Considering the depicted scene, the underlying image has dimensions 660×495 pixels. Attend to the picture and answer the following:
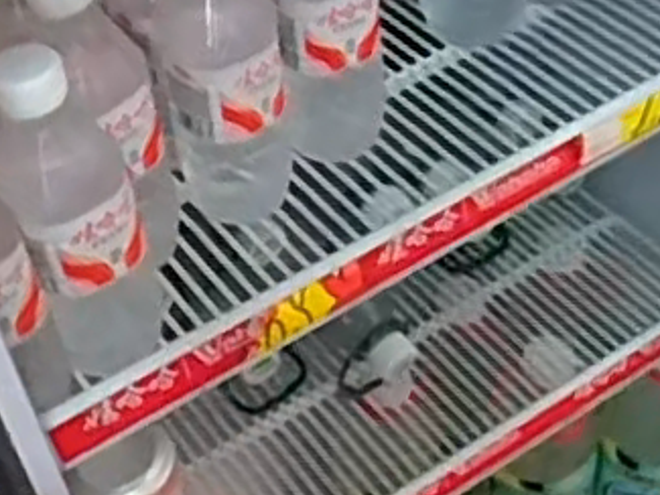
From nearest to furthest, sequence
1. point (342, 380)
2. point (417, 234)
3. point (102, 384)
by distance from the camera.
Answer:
point (102, 384) → point (417, 234) → point (342, 380)

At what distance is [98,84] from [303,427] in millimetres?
378

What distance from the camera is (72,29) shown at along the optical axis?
1.774ft

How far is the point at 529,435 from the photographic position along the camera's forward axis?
82.7 centimetres

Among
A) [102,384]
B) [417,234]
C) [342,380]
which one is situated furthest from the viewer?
[342,380]

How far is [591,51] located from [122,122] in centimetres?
35.5

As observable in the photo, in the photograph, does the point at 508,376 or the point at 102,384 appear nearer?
the point at 102,384

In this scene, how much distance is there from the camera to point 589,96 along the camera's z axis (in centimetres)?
80.8

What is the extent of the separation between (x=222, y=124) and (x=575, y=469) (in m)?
0.482

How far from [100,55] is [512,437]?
0.418m

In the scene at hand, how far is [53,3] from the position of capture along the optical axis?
1.745 ft

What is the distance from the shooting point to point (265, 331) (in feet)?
1.942

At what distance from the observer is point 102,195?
522 mm

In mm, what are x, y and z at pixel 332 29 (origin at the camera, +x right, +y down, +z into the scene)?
(1, -110, 615)

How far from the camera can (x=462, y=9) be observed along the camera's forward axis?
0.720 meters

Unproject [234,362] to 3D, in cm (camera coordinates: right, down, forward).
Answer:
(-4.7, 5.7, 59.5)

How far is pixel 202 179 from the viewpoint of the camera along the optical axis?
63.8 centimetres

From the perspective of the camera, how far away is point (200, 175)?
635 mm

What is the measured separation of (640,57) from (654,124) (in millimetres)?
133

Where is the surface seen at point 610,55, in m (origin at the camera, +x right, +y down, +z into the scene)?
(0.181, -0.124, 0.799)

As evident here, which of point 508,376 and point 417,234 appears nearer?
point 417,234

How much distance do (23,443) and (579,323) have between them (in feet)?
1.789
